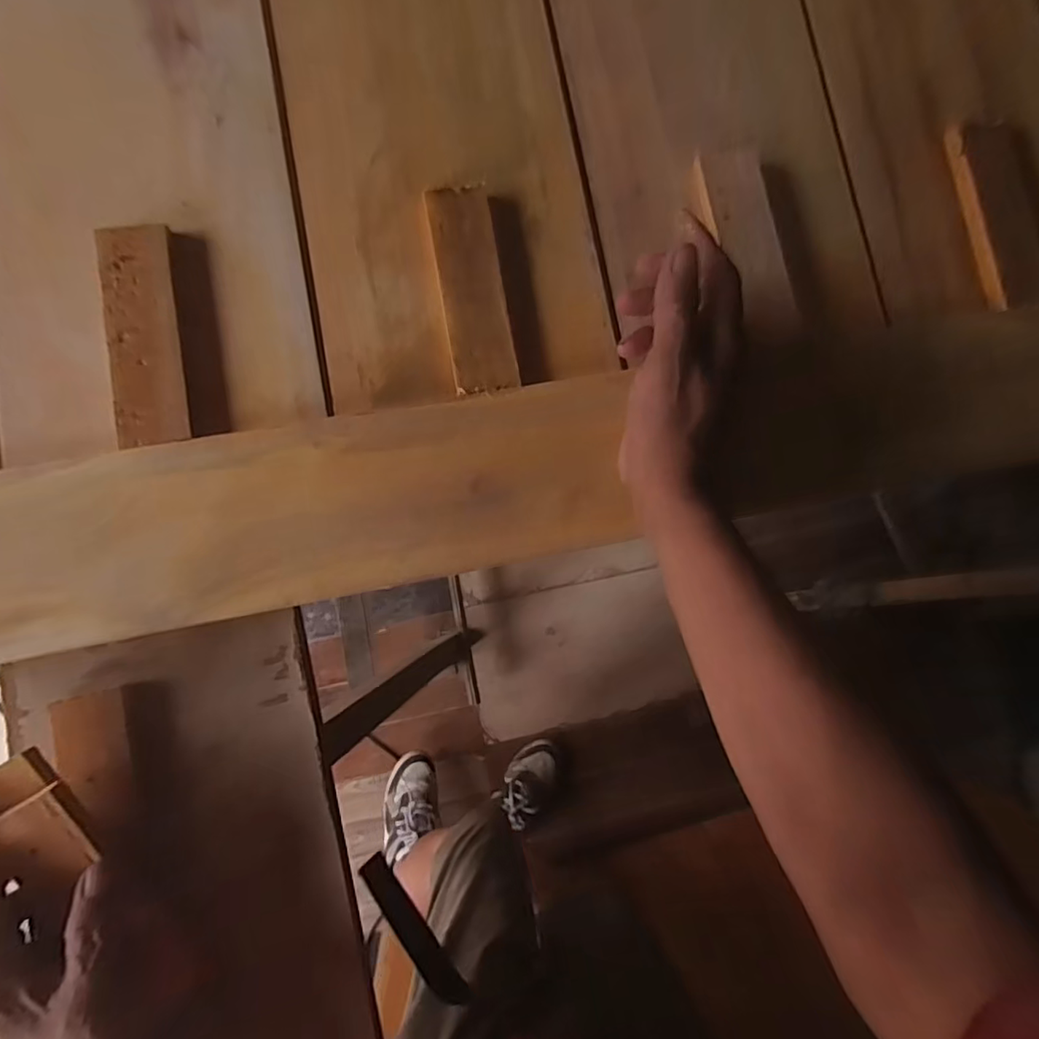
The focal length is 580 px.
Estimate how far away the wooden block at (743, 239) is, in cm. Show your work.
Edges: (719, 153), (767, 331)
Physical size ≈ 13.6 cm
Apparent size = √((767 - 719)² + (331 - 153)²) = 184 px
Depth = focal length · physical size / apparent size = 580 · 13.6 / 184 = 42.9 cm
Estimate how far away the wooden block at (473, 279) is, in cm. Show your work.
Edges: (455, 188), (490, 391)
Physical size ≈ 14.5 cm
Apparent size = √((490 - 455)² + (391 - 188)²) = 206 px
Depth = focal length · physical size / apparent size = 580 · 14.5 / 206 = 40.8 cm
